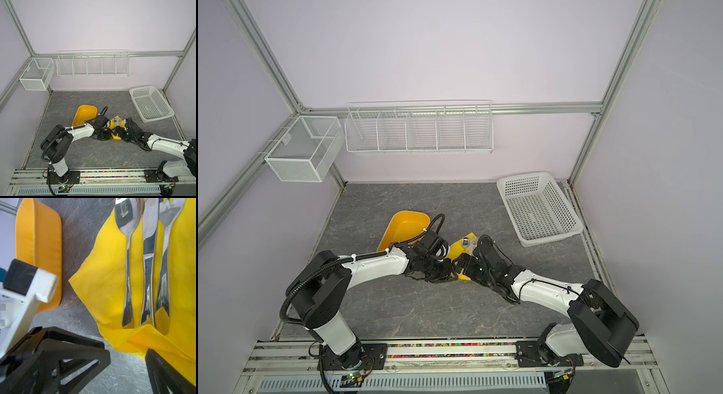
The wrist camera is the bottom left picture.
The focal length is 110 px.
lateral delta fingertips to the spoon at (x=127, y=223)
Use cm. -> right 4.2 centimetres
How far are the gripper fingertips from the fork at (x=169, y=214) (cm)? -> 14.6 centimetres
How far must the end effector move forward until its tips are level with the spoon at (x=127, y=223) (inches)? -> 3.7 inches
